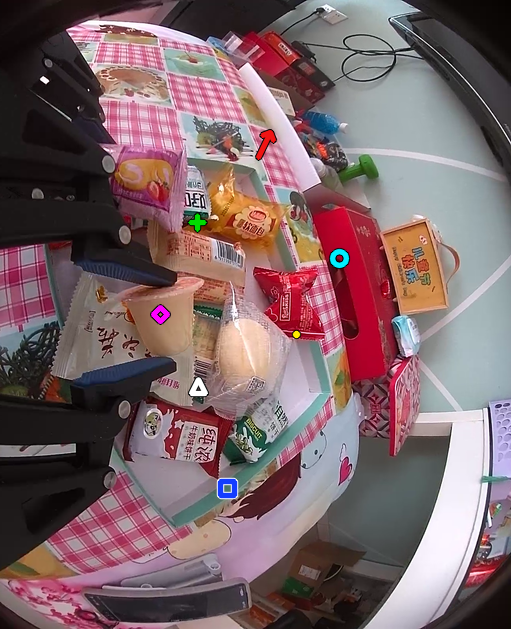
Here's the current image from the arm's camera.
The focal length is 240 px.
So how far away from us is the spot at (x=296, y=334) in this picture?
23.6cm
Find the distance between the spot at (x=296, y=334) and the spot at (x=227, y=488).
16.0cm
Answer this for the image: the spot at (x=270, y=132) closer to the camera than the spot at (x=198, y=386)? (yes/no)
no
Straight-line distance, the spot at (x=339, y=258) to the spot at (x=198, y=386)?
36.6cm
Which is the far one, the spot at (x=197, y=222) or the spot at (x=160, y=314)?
the spot at (x=197, y=222)
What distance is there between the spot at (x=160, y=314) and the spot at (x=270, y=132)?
40.1cm
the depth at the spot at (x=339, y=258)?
40.7cm
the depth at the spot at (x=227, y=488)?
17.2cm
